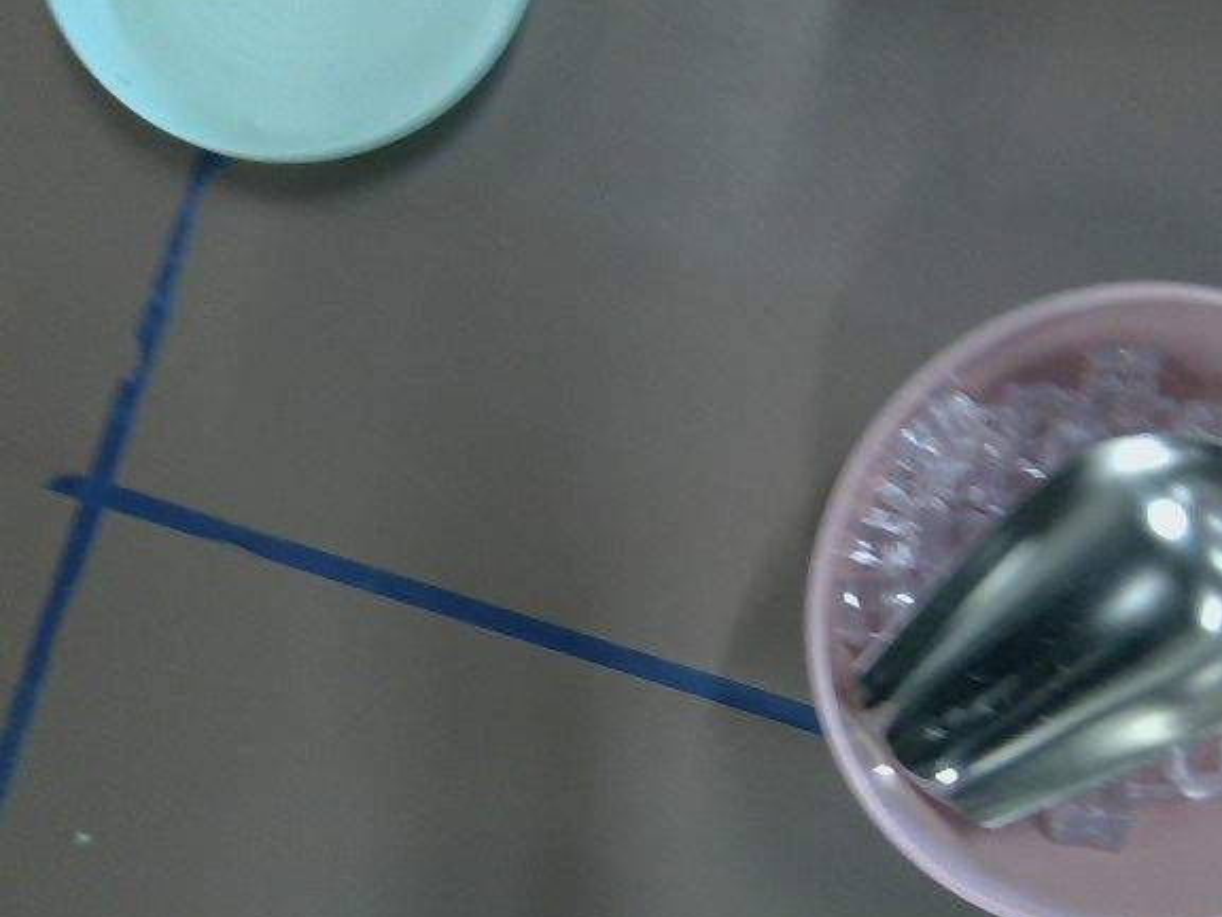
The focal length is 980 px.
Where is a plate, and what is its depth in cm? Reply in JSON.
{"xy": [257, 68], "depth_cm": 37.4}
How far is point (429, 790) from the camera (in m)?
0.384
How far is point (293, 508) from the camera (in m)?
0.380
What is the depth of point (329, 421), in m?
0.380
